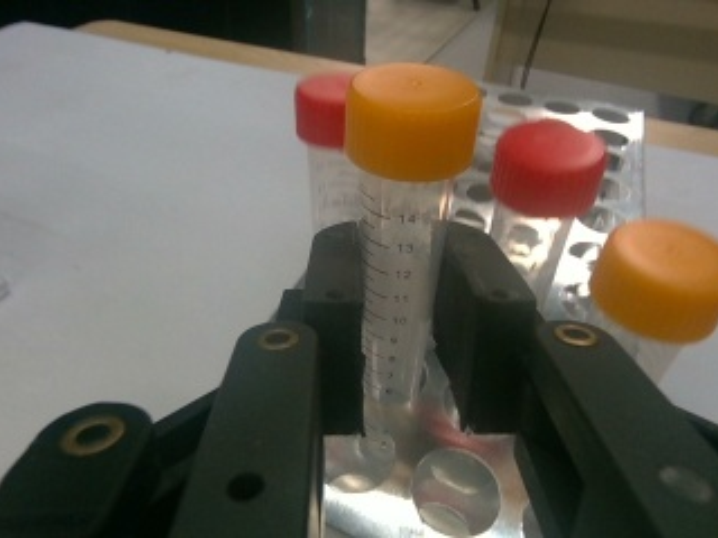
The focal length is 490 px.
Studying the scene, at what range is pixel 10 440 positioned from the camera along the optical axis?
0.614 ft

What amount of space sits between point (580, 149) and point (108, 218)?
0.906ft

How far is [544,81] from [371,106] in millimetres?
2289

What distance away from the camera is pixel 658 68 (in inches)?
52.40

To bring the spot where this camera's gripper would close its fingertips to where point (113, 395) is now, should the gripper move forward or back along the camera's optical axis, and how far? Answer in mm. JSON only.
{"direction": "forward", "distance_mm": 91}

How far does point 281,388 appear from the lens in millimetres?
62

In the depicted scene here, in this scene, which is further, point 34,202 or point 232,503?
point 34,202

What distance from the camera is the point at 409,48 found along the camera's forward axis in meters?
2.570

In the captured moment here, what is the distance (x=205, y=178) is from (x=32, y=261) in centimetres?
11.2

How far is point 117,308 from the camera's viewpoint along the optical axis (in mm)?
238

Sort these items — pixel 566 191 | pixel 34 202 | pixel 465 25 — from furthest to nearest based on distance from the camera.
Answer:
pixel 465 25, pixel 34 202, pixel 566 191

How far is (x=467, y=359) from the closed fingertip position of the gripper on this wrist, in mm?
36

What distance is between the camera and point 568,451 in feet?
0.196

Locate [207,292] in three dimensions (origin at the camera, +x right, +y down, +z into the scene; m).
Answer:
(-0.076, 0.012, 0.247)

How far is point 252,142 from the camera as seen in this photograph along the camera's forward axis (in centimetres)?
36.4

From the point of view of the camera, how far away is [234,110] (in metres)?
0.401

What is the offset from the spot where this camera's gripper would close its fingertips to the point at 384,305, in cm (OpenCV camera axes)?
(-0.5, 0.0, -2.5)

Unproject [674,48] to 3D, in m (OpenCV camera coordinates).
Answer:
(0.843, -0.591, 1.286)

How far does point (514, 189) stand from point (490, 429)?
4.5 cm

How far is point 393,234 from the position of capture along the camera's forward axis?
75 mm

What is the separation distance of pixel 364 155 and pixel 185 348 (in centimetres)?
18.2

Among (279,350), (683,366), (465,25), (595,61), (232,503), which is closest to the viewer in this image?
(232,503)

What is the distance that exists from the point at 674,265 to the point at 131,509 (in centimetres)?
8.3

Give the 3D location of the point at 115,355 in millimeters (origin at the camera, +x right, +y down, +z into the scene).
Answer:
(-108, 39, 218)

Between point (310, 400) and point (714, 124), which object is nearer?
point (310, 400)

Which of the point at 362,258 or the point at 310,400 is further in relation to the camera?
the point at 362,258

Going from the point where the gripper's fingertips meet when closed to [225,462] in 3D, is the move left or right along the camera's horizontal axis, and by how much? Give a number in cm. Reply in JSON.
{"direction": "left", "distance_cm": 2.4}
